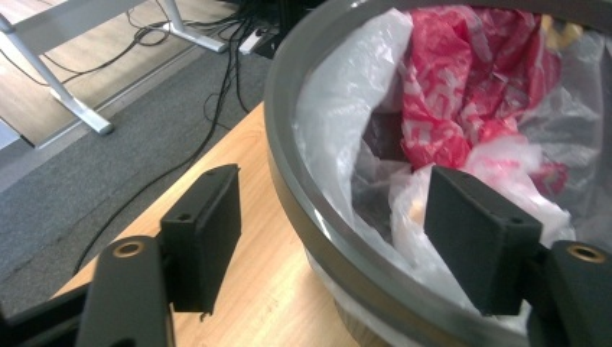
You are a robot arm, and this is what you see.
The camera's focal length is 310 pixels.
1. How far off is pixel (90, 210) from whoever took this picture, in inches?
47.8 inches
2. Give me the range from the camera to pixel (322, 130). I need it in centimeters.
15.7 centimeters
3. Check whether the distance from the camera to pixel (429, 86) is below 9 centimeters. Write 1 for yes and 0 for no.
0
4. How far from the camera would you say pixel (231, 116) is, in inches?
57.9 inches
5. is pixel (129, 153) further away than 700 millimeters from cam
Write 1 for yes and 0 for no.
1
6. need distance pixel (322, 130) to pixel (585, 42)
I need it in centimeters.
20.0 centimeters
